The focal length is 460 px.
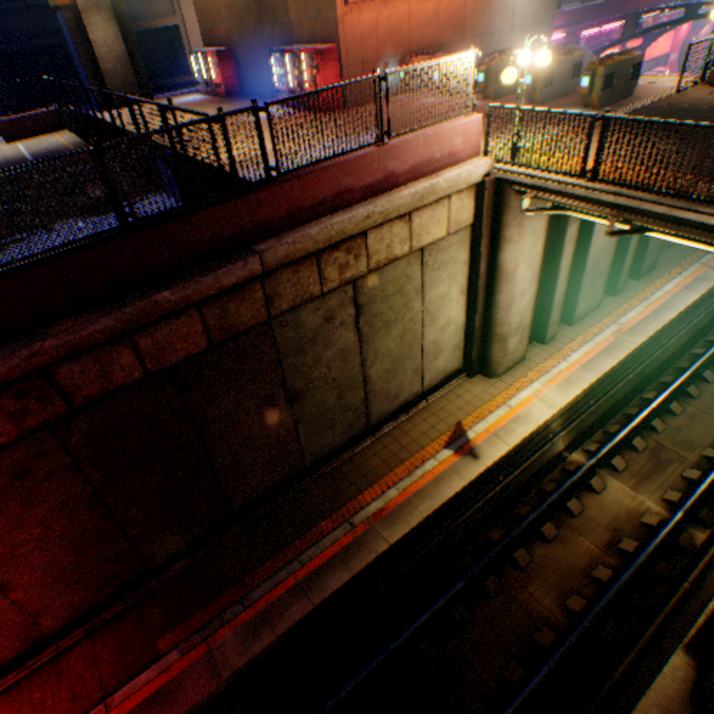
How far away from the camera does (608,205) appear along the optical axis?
8.98 m

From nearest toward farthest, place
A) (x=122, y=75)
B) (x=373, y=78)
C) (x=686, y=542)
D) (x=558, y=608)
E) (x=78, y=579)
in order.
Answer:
(x=373, y=78), (x=78, y=579), (x=558, y=608), (x=686, y=542), (x=122, y=75)

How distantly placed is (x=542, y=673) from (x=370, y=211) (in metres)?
9.23

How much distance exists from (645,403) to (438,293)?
774cm

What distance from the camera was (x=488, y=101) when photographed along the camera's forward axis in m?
15.1

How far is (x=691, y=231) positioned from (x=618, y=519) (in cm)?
692

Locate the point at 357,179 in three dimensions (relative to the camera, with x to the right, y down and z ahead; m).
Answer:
(-0.01, -3.41, 8.67)

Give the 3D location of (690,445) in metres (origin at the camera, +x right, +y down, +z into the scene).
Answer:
(8.96, 2.34, 13.11)

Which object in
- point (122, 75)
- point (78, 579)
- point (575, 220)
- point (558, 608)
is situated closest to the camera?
point (78, 579)

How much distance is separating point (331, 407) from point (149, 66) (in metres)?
37.5

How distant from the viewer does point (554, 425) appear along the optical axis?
1316 centimetres

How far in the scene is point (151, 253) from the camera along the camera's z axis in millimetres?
6868

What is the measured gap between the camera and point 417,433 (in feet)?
41.1

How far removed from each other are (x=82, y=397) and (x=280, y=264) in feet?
12.7

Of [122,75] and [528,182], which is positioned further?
[122,75]

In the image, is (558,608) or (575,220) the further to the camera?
(575,220)

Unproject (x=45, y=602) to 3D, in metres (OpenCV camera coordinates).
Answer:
(-5.87, 4.59, 8.47)

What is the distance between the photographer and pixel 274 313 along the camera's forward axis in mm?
8639

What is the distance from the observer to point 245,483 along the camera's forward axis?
34.1 ft

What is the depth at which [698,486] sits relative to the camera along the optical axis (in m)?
11.7

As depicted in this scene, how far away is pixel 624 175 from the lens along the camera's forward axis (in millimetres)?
8341

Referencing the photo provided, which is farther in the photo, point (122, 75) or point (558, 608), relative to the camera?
point (122, 75)

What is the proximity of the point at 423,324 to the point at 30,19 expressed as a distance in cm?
3436
